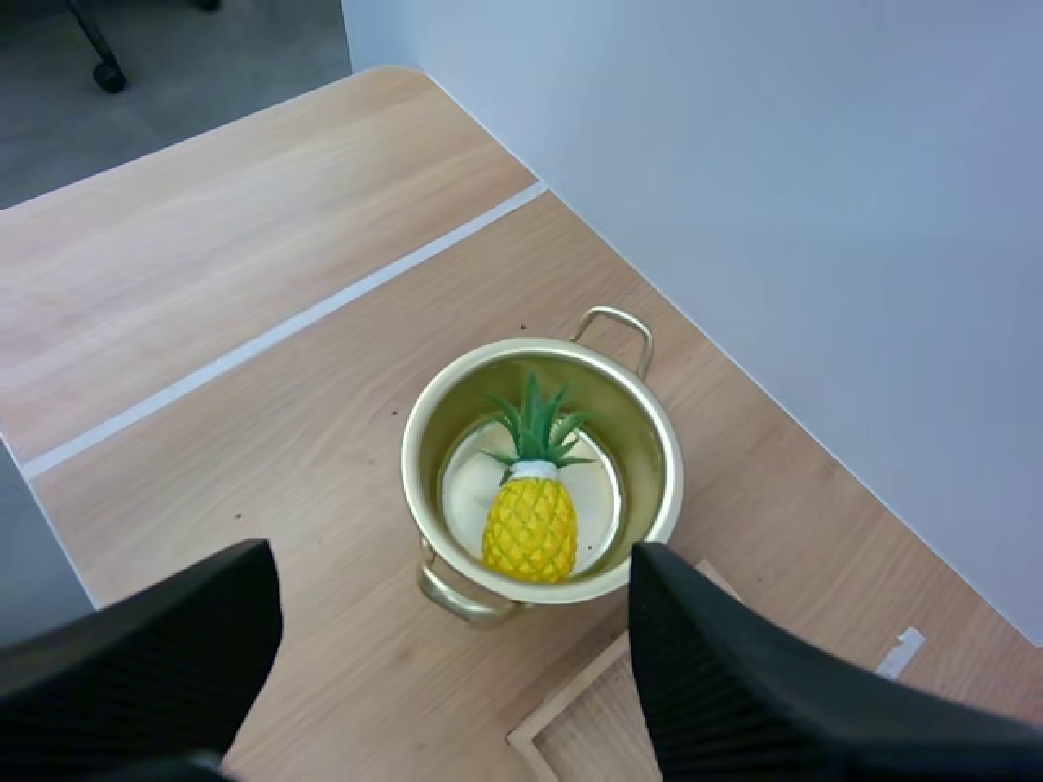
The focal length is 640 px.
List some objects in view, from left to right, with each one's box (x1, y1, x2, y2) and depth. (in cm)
- gold metal pot: [401, 306, 683, 624], 40.7 cm
- yellow toy pineapple: [482, 375, 592, 583], 35.9 cm
- wooden tray: [507, 560, 740, 782], 36.0 cm

